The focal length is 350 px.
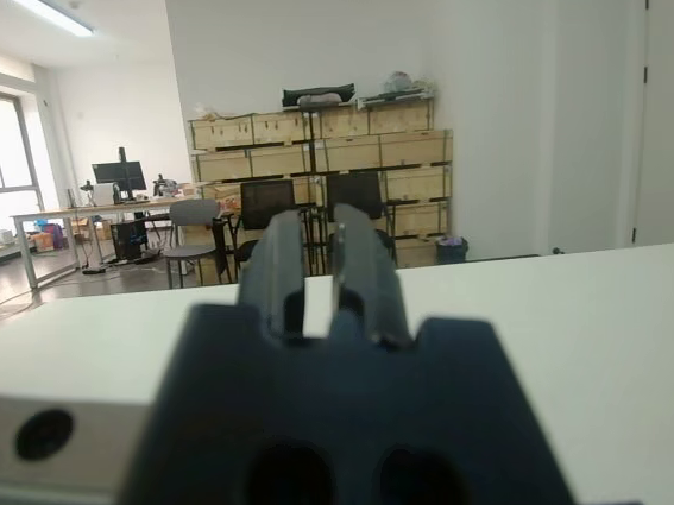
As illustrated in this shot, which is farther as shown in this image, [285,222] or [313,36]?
[313,36]

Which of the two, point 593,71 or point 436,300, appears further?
point 593,71

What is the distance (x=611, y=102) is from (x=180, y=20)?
10.223 ft

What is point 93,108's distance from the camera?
4.643m

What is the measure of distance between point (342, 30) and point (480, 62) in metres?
1.111

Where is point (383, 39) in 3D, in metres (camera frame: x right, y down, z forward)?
(0.371, -1.712, 2.812)

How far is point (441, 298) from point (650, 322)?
0.239 meters

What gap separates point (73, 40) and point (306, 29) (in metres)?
3.208

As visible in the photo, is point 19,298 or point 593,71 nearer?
point 593,71

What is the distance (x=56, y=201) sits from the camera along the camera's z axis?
4.778 m

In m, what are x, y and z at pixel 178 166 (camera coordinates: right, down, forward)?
(-2.177, -1.180, 4.698)

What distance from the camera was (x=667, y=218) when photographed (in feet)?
6.424

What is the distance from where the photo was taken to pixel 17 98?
440.6cm

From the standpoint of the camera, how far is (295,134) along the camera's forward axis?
283.5 cm

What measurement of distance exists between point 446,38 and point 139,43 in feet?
12.038

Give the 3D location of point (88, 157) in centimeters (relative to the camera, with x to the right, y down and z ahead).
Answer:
(-351.2, -134.6, 474.4)

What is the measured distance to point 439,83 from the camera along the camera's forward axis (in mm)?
2713

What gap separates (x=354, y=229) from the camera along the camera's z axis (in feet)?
0.322

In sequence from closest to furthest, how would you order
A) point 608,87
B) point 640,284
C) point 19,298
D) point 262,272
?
1. point 262,272
2. point 640,284
3. point 608,87
4. point 19,298

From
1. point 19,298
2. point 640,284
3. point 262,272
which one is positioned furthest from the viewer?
point 19,298

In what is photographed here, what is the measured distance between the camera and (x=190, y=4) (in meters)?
2.674

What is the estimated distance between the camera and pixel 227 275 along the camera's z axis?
101.04 inches

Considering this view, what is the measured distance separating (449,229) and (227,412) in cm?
302.1
